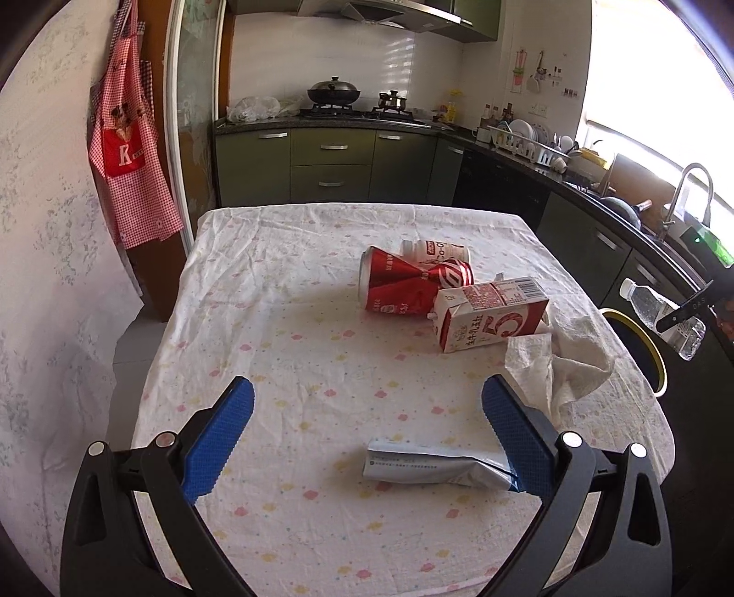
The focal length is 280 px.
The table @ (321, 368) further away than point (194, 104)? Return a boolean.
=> false
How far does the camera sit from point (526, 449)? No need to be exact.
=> 0.07 m
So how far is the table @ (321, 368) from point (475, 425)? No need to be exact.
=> 0.14 m
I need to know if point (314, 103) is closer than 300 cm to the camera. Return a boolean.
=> true
